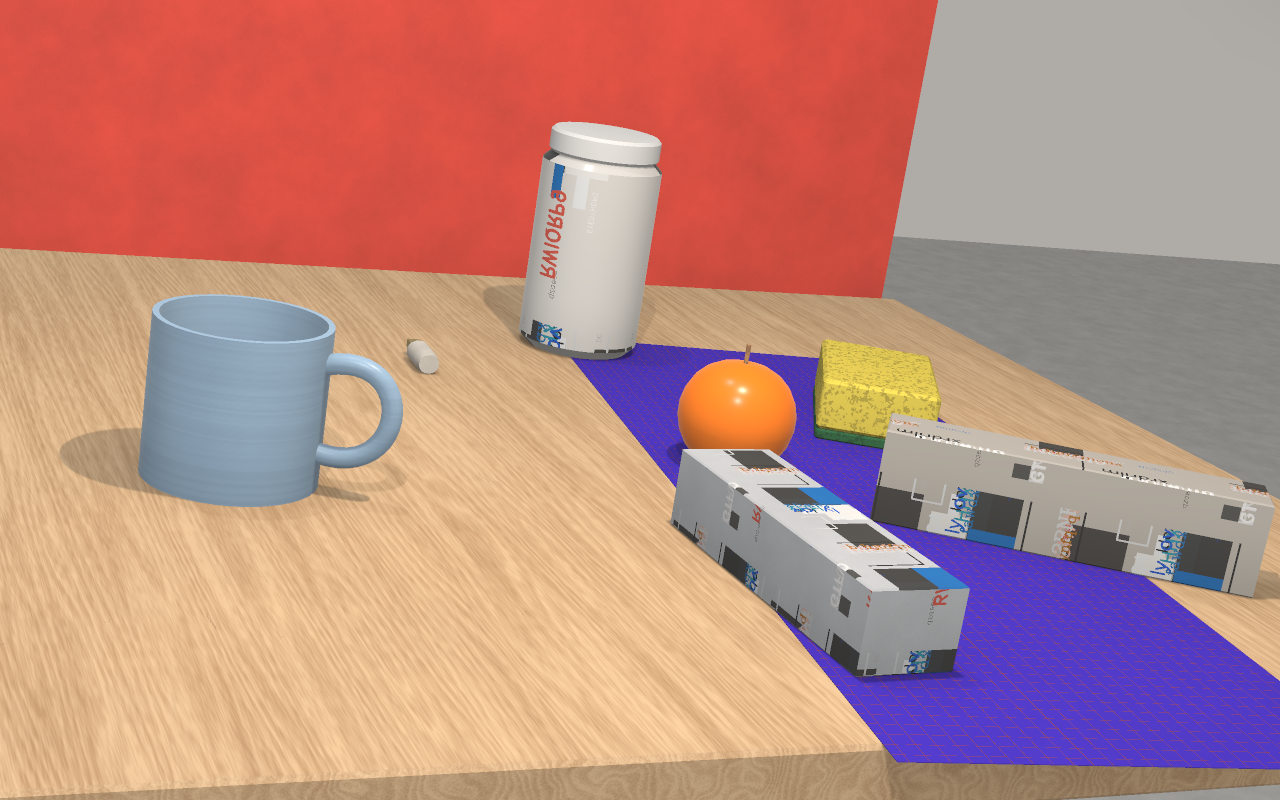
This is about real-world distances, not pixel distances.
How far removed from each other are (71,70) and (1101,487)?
729 millimetres

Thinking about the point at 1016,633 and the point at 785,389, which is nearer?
the point at 1016,633

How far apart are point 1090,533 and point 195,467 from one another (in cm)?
43.8

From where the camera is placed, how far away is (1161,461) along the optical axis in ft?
3.950

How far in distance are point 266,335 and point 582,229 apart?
304mm

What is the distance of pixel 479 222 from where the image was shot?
143.9 cm

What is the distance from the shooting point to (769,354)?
1.314 m

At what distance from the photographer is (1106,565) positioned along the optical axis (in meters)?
0.986

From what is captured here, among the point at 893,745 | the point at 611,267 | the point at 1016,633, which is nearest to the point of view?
the point at 893,745

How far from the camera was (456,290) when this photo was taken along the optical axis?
1.355 meters

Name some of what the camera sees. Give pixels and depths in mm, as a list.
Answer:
- box [820, 562]: 827 mm
- sponge [869, 392]: 1125 mm

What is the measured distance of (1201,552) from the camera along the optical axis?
975 millimetres

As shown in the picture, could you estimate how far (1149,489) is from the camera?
3.191 feet

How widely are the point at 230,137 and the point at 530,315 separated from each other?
274 mm

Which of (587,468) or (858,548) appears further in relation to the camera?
(587,468)

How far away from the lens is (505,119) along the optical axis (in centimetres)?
142.2

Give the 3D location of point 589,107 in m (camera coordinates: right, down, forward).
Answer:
(-0.037, -0.215, 1.445)

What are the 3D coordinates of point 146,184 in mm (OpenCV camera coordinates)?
(-335, -146, 1336)
